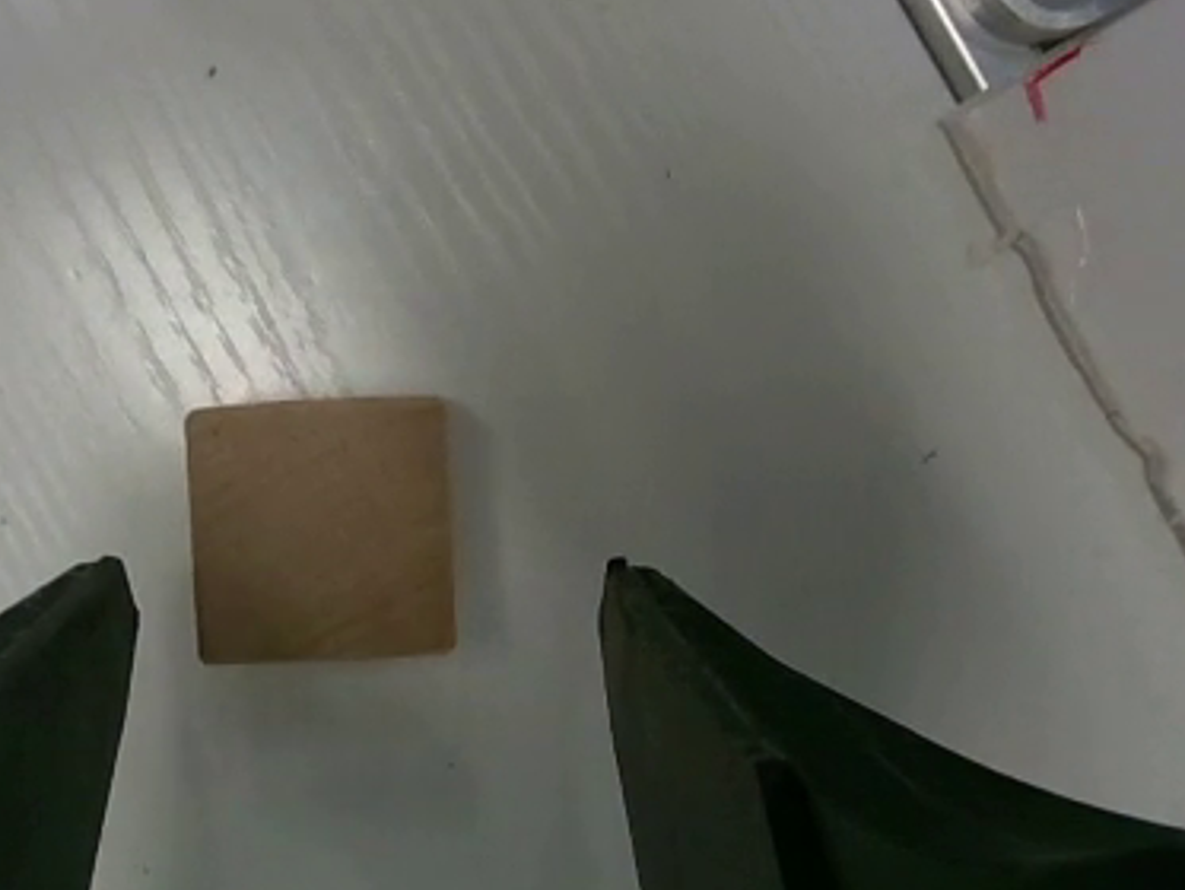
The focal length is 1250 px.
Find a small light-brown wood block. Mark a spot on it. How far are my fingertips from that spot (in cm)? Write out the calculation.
Where the fingertips would meet: at (362, 601), depth ≈ 14.9 cm
Small light-brown wood block: at (319, 500), depth ≈ 14.0 cm
Ahead = object depth − fingertip depth = 14.0 − 14.9 = -0.9 cm
Right of the fingertips ≈ -0.4 cm
Down from the fingertips ≈ -1.2 cm
Straight-line distance = √(ahead² + right² + down²) = √((-0.9)² + (-0.4)² + (-1.2)²) = 1.6 cm
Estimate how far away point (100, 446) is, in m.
0.17
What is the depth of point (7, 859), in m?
0.11
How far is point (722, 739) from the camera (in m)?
0.10
